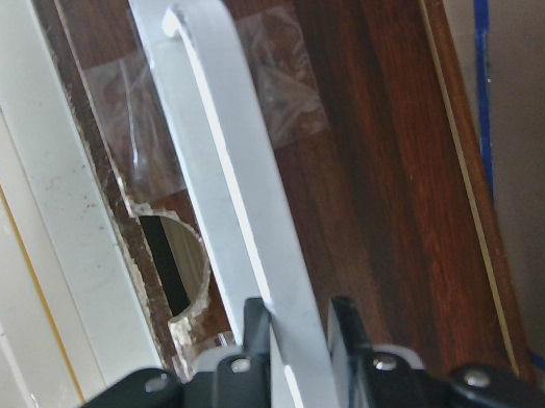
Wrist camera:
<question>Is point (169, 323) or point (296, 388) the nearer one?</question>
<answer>point (296, 388)</answer>
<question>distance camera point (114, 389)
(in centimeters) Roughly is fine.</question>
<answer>about 10 centimeters</answer>
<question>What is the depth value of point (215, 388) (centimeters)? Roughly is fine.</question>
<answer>about 10 centimeters</answer>
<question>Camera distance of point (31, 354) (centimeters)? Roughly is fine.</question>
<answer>about 23 centimeters</answer>
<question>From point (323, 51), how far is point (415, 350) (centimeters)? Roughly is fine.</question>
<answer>about 17 centimeters</answer>
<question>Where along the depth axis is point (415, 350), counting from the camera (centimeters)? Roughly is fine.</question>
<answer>about 28 centimeters</answer>
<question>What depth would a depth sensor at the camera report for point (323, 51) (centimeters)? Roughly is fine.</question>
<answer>about 25 centimeters</answer>
